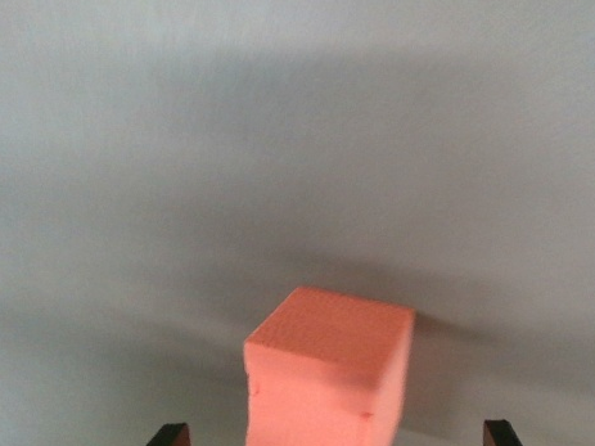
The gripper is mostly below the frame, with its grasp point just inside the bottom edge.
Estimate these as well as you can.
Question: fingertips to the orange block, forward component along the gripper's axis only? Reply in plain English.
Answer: About 1.2 in, forward only.

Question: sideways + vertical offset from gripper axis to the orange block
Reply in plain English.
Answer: Move 0.3 in left and 0.5 in up to align with the orange block.

